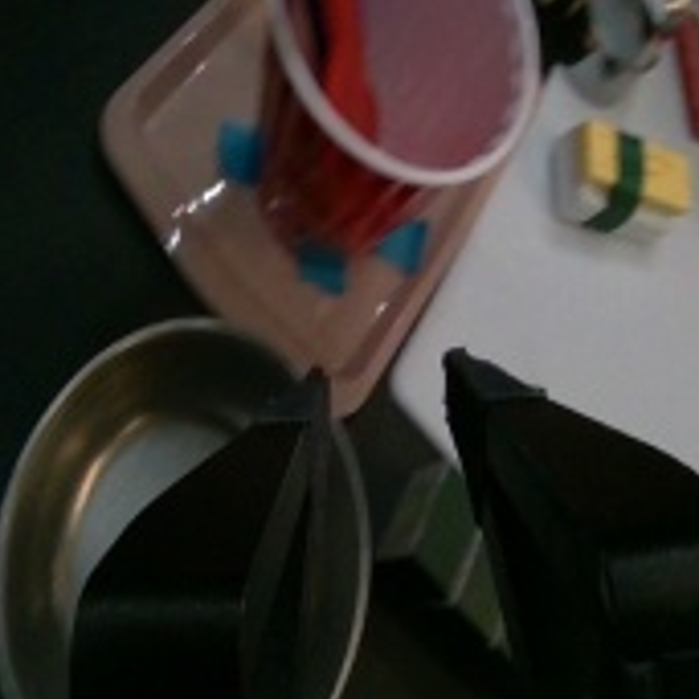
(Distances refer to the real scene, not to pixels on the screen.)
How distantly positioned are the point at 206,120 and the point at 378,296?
3.68 inches

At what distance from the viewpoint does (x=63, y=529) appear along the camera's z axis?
0.23 meters

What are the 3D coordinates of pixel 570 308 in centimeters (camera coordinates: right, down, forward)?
(11.7, -1.6, 33.5)

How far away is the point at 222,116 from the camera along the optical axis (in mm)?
276

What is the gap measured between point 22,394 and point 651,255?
32.2 centimetres

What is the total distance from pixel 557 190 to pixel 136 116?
21.0 centimetres

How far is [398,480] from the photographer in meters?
0.28

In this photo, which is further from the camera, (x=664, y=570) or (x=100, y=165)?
(x=100, y=165)

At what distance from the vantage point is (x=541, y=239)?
33.5cm

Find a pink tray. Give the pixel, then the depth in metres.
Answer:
(206,149), 0.270 metres

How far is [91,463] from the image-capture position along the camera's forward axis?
0.23 metres

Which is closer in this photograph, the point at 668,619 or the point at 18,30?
the point at 668,619

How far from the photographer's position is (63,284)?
0.25 meters

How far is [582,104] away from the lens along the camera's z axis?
0.35m

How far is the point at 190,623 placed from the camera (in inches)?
2.85

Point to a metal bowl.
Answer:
(112, 476)

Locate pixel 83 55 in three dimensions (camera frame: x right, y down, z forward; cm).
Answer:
(-11.1, -9.3, 26.6)

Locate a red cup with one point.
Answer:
(386, 26)

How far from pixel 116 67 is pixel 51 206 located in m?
0.05

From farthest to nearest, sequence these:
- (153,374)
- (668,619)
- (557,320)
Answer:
(557,320)
(153,374)
(668,619)
